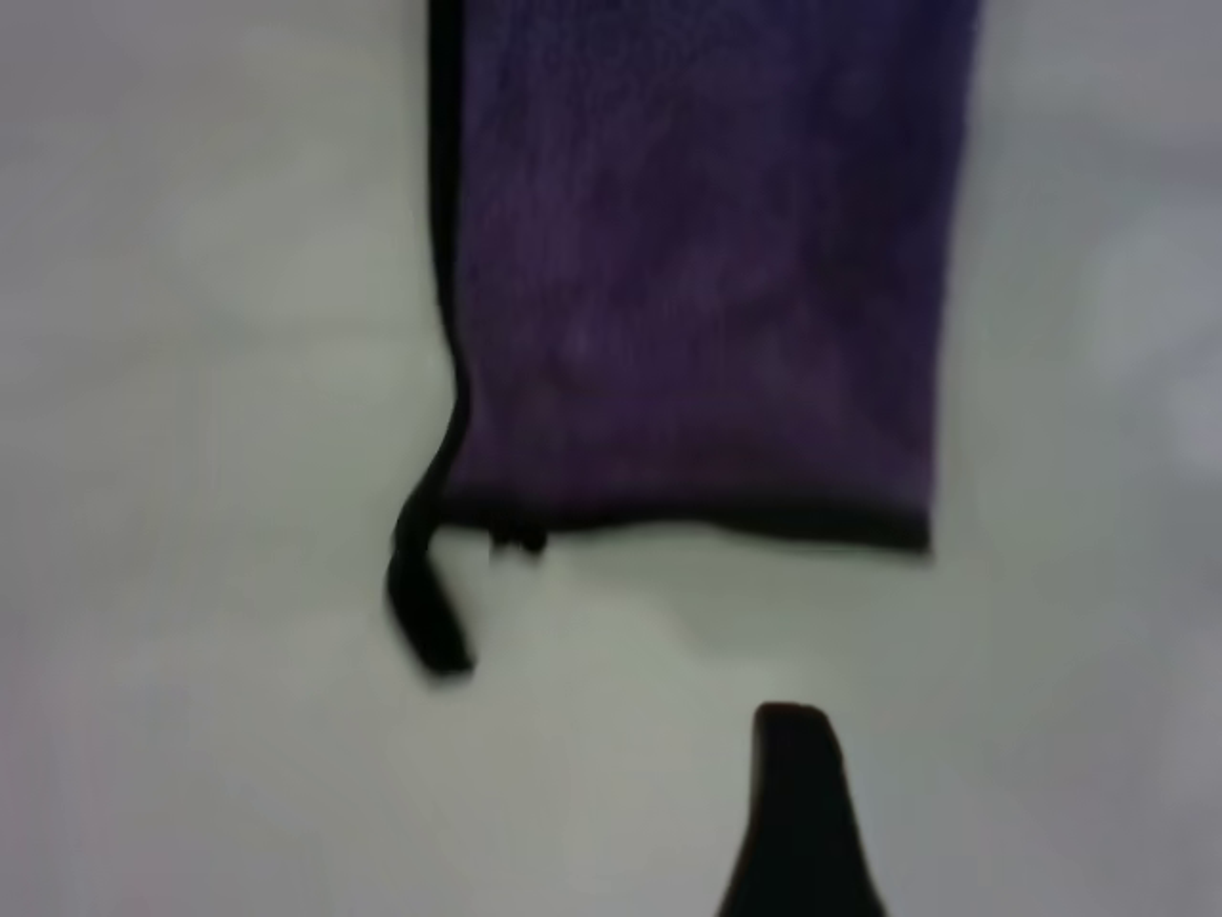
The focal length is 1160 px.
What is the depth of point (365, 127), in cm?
25.9
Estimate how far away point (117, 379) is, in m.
0.266
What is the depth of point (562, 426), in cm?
25.2
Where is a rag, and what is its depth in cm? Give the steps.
Position in the image: (697, 266)
Edges: (443, 318), (936, 355)
Size in pixels = sqrt((936 - 443)**2 + (355 - 318)**2) = 494 px
Actual size ~ 10.8 cm
Distance = focal length * actual size / size in pixels = 1160 * 10.8 / 494 = 25.4 cm
